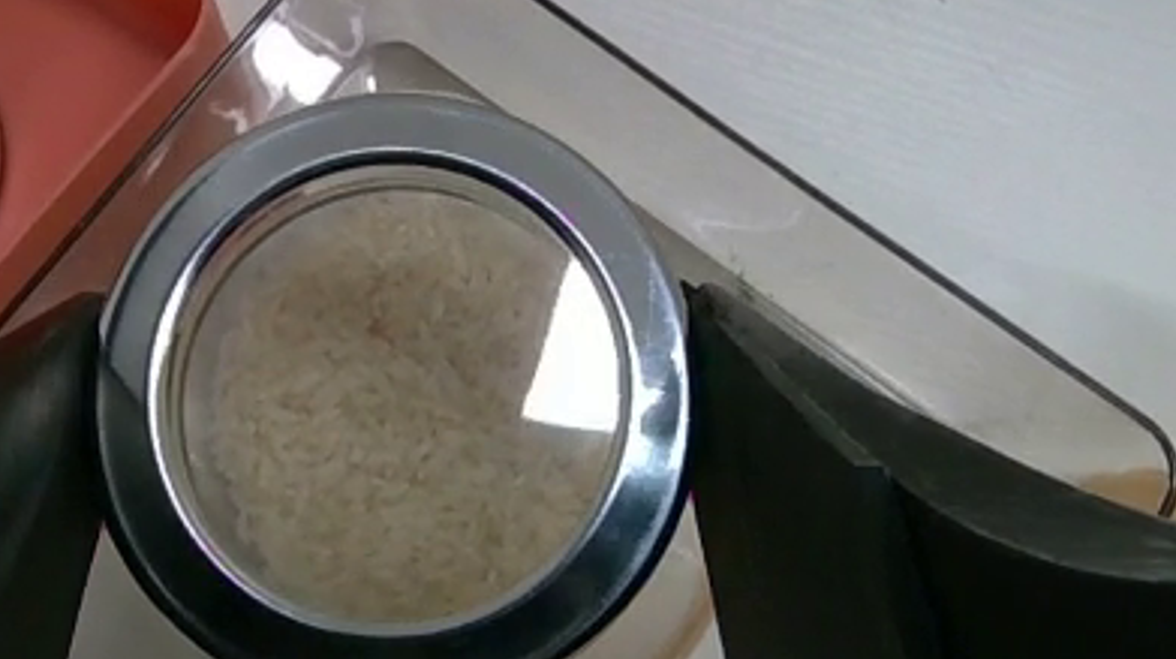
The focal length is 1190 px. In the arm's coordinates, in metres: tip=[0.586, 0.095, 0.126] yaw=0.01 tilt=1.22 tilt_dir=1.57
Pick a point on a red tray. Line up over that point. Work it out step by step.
Red tray: at (70, 1)
Going straight down, the gripper lands at: (400, 315)
Gap right in the picture ≈ -0.072 m
Gap up in the picture ≈ 0.087 m
Picture right, in the arm's axes = (cos(yaw), sin(yaw)) = (cos(0.01), sin(0.01)) = (1.000, 0.010)
Picture up, in the arm's axes = (-sin(yaw), cos(yaw)) = (-0.010, 1.000)
Move = gap right * picture right + gap up * picture up = -0.072 * (1.000, 0.010) + 0.087 * (-0.010, 1.000) = (-0.073, 0.086) m
New position = tip + move = (0.586, 0.095) + (-0.073, 0.086) = (0.513, 0.181) m
Length of the move = sqrt((-0.073)^2 + 0.086^2) = 0.113 m
Lined up to begin with (within 0.02 m)? 0.113 >= 0.02, so no
